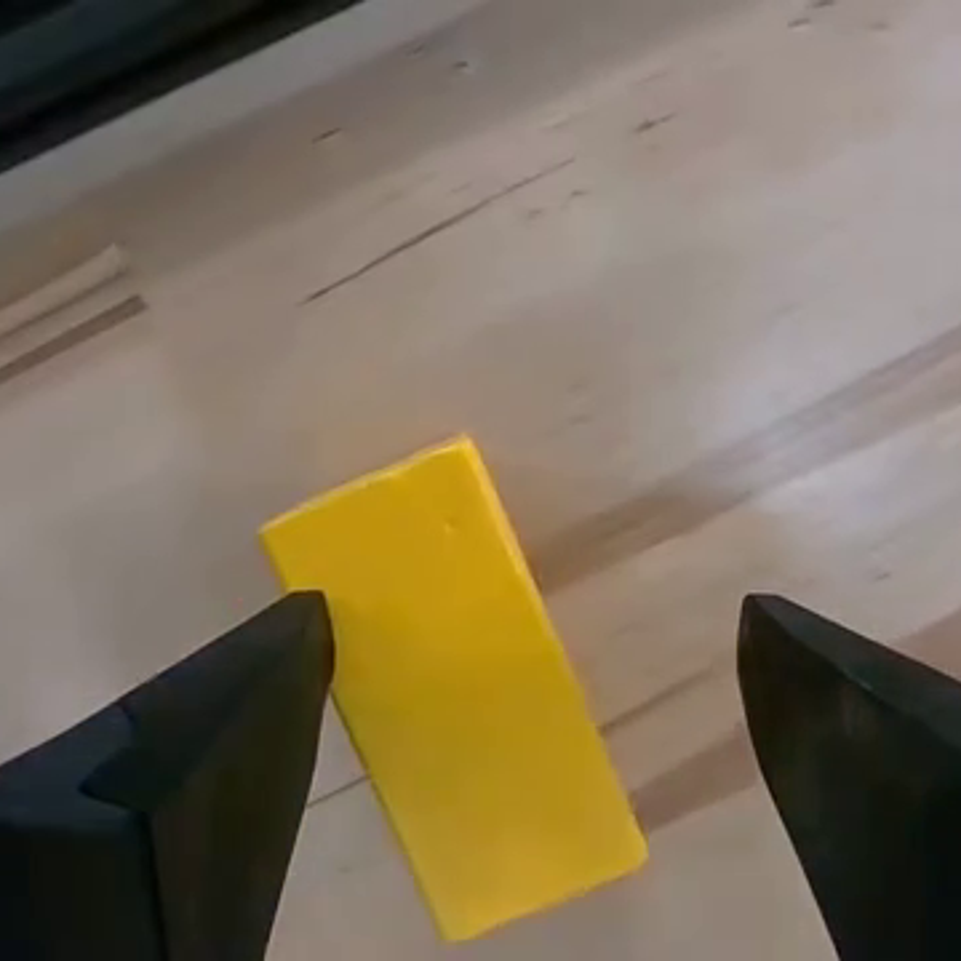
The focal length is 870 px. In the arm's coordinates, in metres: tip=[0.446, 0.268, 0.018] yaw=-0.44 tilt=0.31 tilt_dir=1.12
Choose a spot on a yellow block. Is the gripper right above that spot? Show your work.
Yellow block: pixel (476, 738)
Going straight down, the gripper lands at: (542, 638)
Gap right in the picture: about -0.010 m
Gap up in the picture: about -0.010 m
Picture right, in the arm's axes = (cos(yaw), sin(yaw)) = (cos(-0.44), sin(-0.44)) = (0.905, -0.426)
Picture up, in the arm's axes = (-sin(yaw), cos(yaw)) = (0.426, 0.905)
Move = gap right * picture right + gap up * picture up = -0.010 * (0.905, -0.426) + (-0.010) * (0.426, 0.905) = (-0.013, -0.005) m
New position = tip + move = (0.446, 0.268) + (-0.013, -0.005) = (0.433, 0.263) m
Distance to move = sqrt((-0.013)^2 + (-0.005)^2) = 0.014 m
Lined up (within 0.02 m)? 0.014 < 0.02, so yes
